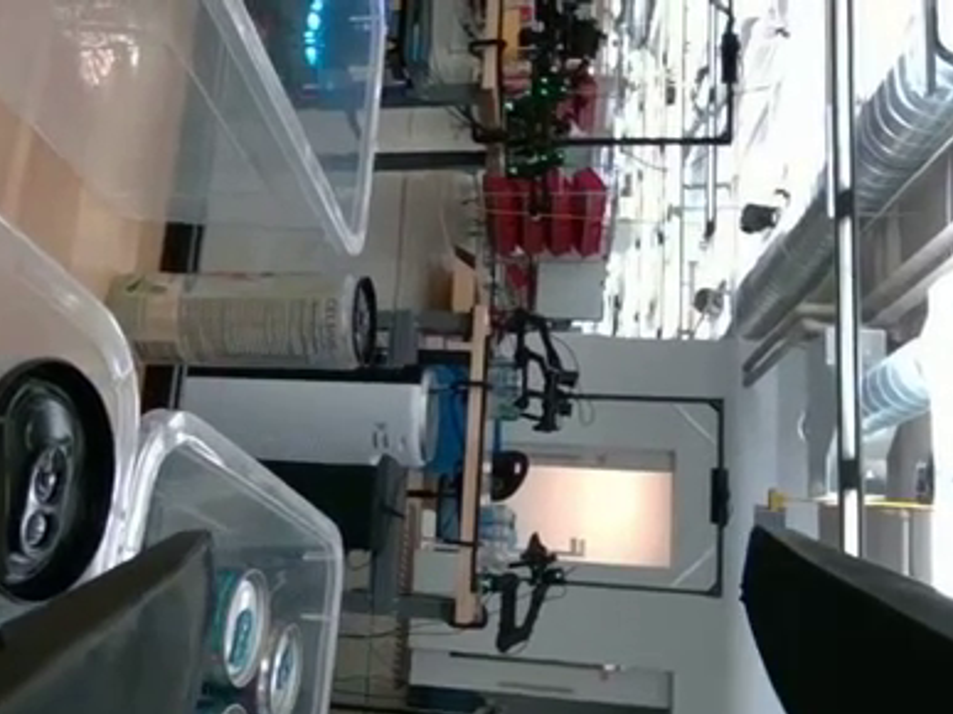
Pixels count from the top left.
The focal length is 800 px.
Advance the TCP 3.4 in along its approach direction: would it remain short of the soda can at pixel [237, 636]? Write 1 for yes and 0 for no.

1

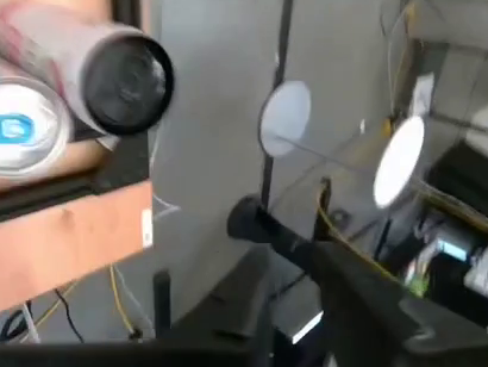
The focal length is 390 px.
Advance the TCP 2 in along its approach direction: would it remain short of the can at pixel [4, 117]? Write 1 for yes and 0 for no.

1

